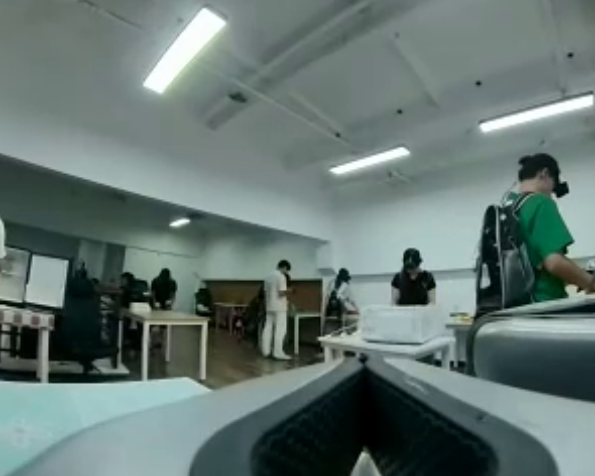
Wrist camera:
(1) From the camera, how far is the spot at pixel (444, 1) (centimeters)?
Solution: Around 181.5cm
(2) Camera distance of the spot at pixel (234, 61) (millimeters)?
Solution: Around 3188mm
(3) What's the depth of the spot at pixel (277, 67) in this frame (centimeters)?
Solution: Around 314.8cm
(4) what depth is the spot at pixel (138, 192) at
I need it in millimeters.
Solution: Around 3622mm
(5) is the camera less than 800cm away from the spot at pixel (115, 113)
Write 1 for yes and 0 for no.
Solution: 1
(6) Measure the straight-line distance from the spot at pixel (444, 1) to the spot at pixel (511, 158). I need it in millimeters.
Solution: Around 2687mm
